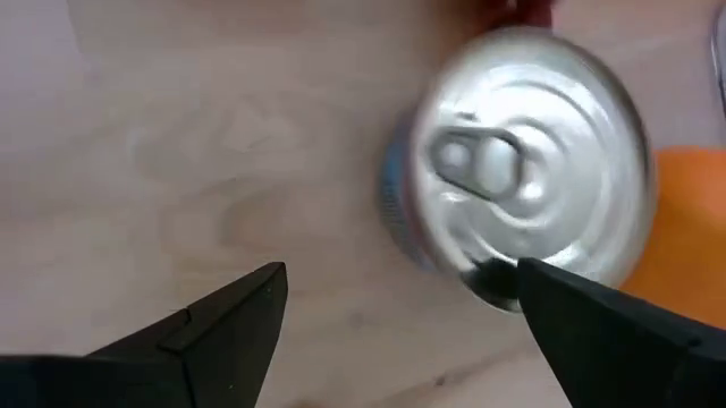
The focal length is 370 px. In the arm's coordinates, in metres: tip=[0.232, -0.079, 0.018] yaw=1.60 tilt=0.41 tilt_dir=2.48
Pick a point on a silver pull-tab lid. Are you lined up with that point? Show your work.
Silver pull-tab lid: pixel (522, 170)
Spot straight below the gripper: (365, 251)
Error right in the image ≈ 0.042 m
Error up in the image ≈ 0.031 m
Image right, in the arm's axes = (cos(yaw), sin(yaw)) = (cos(1.60), sin(1.60)) = (-0.029, 1.000)
Image up, in the arm's axes = (-sin(yaw), cos(yaw)) = (-1.000, -0.029)
Move = error right · image right + error up · image up = 0.042 · (-0.029, 1.000) + 0.031 · (-1.000, -0.029) = (-0.032, 0.041) m
New position = tip + move = (0.232, -0.079) + (-0.032, 0.041) = (0.200, -0.038) m
Distance to move = √((-0.032)² + 0.041²) = 0.052 m
Lined up (within 0.02 m)? 0.052 ≥ 0.02, so no
